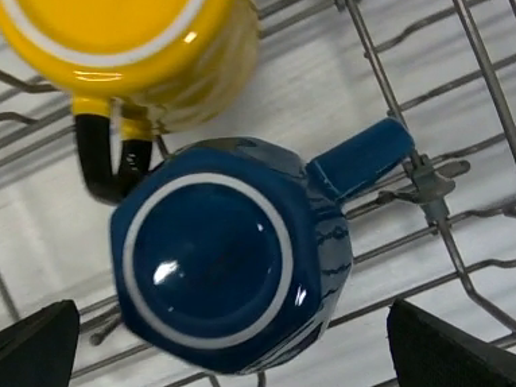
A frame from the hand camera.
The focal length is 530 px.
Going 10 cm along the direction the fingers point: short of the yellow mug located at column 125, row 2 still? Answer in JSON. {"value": false}
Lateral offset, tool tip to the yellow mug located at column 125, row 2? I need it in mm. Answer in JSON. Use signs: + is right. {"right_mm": -32}
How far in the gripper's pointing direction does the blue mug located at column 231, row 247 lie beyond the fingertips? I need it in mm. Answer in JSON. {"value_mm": 5}
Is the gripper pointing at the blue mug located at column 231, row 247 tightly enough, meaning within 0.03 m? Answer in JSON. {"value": true}
